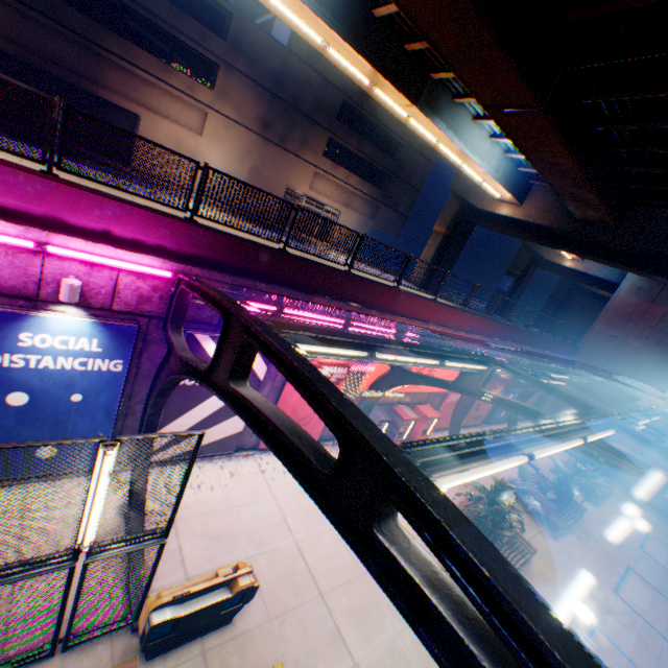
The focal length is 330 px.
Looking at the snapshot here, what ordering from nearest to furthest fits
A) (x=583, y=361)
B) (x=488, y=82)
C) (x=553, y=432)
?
(x=553, y=432) → (x=488, y=82) → (x=583, y=361)

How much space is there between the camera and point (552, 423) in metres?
5.10

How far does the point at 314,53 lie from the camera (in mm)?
25234

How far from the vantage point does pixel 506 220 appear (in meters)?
23.2

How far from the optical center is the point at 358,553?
2447 mm

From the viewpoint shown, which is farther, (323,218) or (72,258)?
(323,218)

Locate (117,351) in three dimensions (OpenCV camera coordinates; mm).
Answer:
(-4990, 397, 7695)

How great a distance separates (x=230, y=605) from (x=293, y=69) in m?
31.2

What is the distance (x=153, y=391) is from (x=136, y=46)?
23.7 m

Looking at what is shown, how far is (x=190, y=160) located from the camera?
287 inches

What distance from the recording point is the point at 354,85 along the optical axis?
28.0 m

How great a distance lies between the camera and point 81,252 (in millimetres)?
6391

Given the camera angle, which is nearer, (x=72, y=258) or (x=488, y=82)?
(x=72, y=258)

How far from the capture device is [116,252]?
6.69m

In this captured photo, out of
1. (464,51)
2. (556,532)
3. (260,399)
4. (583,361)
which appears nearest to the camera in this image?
(260,399)

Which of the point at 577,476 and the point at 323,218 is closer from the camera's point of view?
the point at 323,218

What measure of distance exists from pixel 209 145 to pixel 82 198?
22010 millimetres

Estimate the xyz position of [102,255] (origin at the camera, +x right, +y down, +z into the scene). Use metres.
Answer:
(-4.56, -1.56, 6.59)

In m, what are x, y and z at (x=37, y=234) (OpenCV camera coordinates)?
(-5.26, -1.77, 5.92)

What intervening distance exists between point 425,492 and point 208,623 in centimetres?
733

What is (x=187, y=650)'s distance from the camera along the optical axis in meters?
6.55

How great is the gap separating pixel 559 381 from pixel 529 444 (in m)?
11.2

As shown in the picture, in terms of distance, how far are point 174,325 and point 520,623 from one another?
23.3ft
